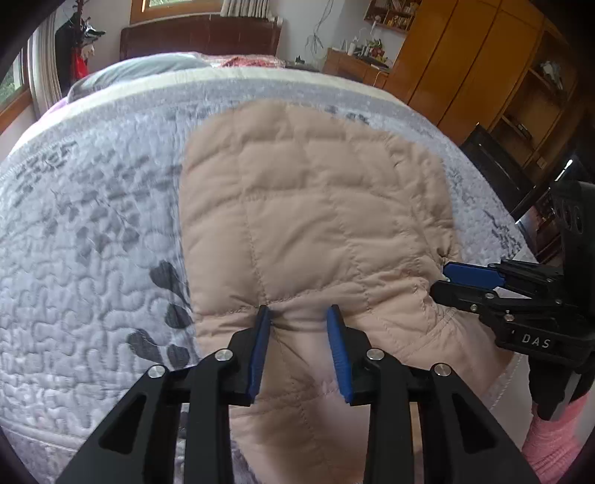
<question>Compare the depth of the spot at column 115, row 326 and the spot at column 464, row 212. Which is farther?</question>
<answer>The spot at column 464, row 212</answer>
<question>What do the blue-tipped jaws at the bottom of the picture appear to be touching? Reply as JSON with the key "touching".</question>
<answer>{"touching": "beige quilted fabric"}</answer>
<question>How much extra distance from the camera does the spot at column 424, row 84 have compared with the spot at column 223, row 438, in cm? A rough figure will do.</question>
<answer>123 centimetres</answer>
<question>So how far away from us is the folded beige quilted puffer jacket seen at column 316, row 209 in this picture, in cm? A rough figure will do.</question>
<answer>14 centimetres</answer>
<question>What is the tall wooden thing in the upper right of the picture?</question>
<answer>A wooden cabinet with open shelves</answer>
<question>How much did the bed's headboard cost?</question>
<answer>I can't tell its price from the photo.</answer>
